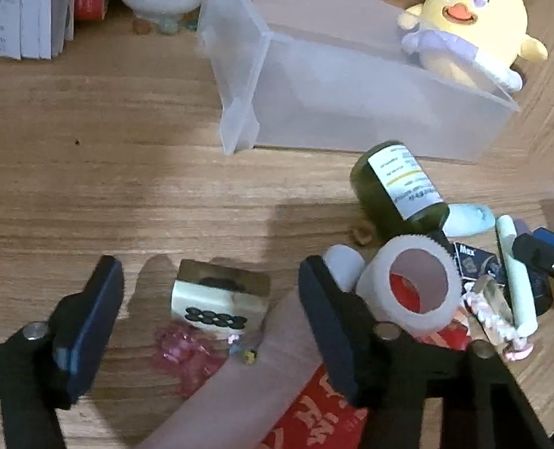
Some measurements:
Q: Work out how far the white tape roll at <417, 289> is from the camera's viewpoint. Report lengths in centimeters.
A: 14.7 cm
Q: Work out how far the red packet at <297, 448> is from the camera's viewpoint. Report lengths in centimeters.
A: 11.2 cm
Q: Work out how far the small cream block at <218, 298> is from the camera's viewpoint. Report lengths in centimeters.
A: 11.8 cm
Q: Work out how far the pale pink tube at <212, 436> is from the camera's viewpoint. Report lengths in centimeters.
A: 10.1 cm
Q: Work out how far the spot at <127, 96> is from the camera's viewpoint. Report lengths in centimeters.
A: 20.0 cm
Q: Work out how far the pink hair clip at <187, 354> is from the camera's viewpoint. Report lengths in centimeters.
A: 12.5 cm
